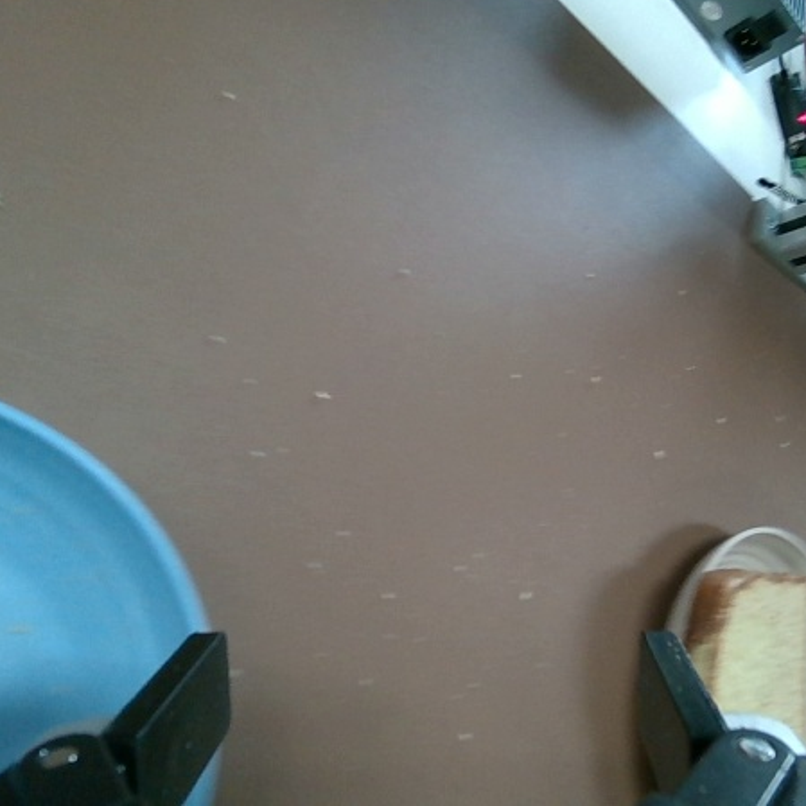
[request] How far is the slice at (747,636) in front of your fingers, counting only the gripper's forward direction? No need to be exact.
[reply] 18 cm
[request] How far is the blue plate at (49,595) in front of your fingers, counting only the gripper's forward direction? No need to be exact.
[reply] 3 cm
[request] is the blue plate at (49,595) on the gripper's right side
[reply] No
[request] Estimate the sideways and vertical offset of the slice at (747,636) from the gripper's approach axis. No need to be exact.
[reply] Right 15 cm, down 8 cm
